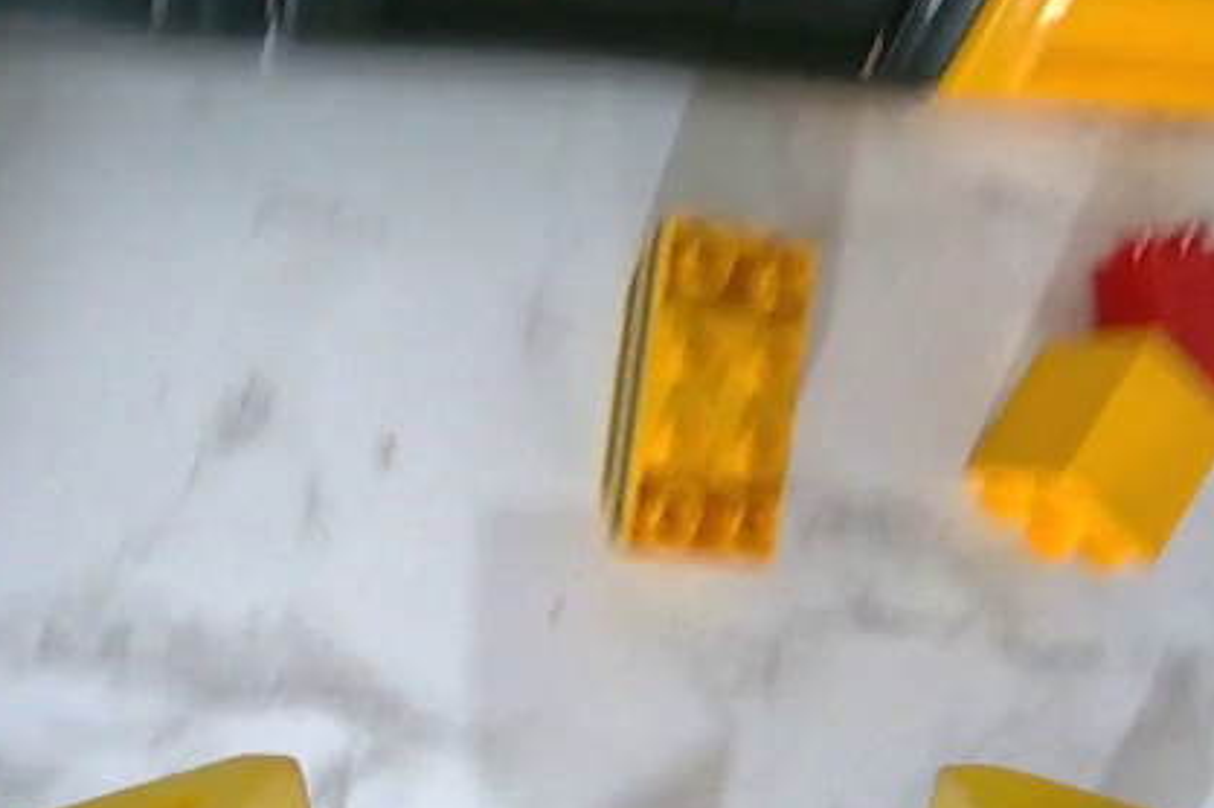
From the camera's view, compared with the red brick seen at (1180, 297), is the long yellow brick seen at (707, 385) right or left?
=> left
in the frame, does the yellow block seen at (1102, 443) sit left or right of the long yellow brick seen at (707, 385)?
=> right
